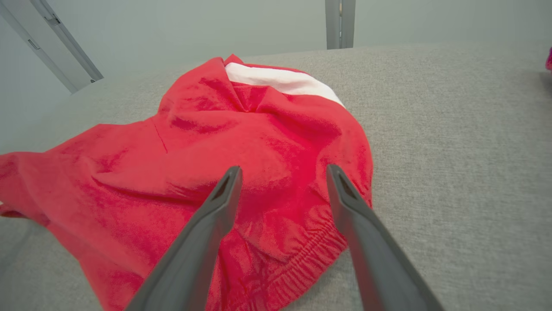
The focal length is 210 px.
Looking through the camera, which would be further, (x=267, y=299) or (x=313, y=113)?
(x=313, y=113)

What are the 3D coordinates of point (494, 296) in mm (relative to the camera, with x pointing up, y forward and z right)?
(-71, 98, 110)

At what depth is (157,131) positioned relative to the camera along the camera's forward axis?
0.22 m

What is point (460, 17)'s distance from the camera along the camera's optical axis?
0.48 metres

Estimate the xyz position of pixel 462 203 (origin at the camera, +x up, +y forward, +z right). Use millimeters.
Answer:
(-31, 129, 118)

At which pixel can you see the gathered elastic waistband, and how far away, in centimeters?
(302, 259), 12.0 centimeters

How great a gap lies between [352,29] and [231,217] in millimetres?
640

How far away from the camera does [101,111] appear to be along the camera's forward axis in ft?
1.10

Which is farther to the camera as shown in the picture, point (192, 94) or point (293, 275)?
point (192, 94)

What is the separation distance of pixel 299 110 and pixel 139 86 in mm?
342

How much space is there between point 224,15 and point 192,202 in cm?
63.1

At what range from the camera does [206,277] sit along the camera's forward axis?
0.07 meters

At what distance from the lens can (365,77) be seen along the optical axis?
0.797 feet

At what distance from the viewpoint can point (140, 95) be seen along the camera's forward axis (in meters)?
0.34

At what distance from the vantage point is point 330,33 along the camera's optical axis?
583 millimetres

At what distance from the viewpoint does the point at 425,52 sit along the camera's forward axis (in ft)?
0.88

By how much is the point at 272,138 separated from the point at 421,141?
0.12 meters

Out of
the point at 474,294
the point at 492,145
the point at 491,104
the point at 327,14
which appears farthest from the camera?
the point at 327,14
